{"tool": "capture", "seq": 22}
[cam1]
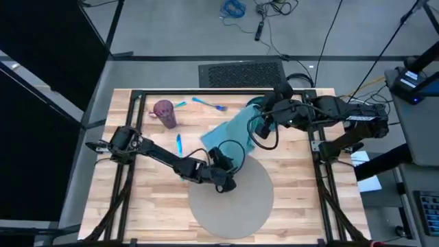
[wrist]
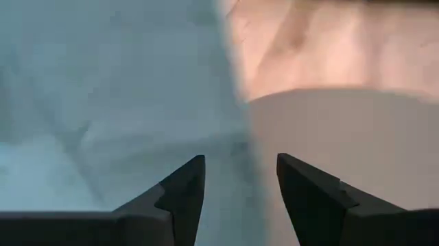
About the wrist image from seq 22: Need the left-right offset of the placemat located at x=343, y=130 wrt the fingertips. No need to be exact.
right: 106 millimetres

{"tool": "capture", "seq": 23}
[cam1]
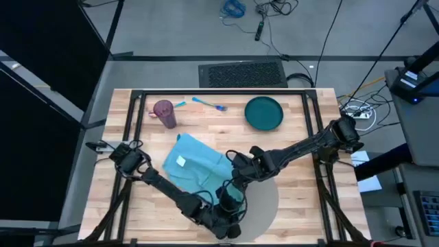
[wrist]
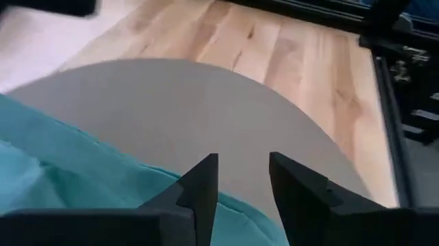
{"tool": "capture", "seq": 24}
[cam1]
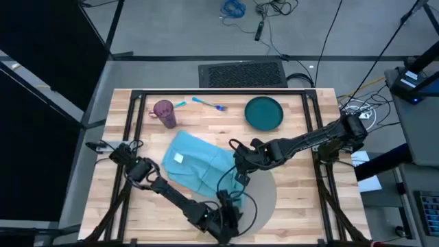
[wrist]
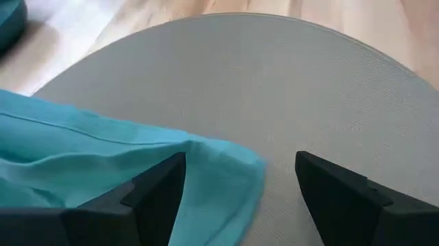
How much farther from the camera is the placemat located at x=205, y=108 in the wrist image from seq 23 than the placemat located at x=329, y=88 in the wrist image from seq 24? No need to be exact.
84 millimetres

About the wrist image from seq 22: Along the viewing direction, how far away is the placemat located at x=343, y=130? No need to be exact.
210 millimetres

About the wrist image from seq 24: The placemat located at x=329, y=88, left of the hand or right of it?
right

